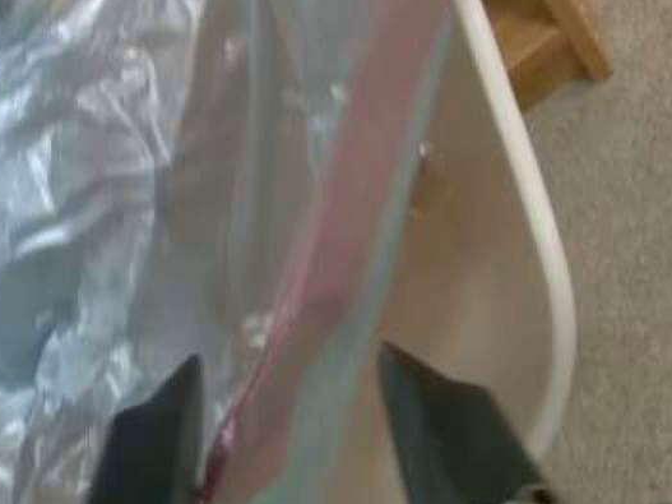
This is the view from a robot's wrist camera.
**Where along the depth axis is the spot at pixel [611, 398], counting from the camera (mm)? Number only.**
446

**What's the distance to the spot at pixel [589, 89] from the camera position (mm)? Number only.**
528

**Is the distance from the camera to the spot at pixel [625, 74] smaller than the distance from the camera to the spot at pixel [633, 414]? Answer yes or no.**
no

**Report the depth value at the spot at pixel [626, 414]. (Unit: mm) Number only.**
436

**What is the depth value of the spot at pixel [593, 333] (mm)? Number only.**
472

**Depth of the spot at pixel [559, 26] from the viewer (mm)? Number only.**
483

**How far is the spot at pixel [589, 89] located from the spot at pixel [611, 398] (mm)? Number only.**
188

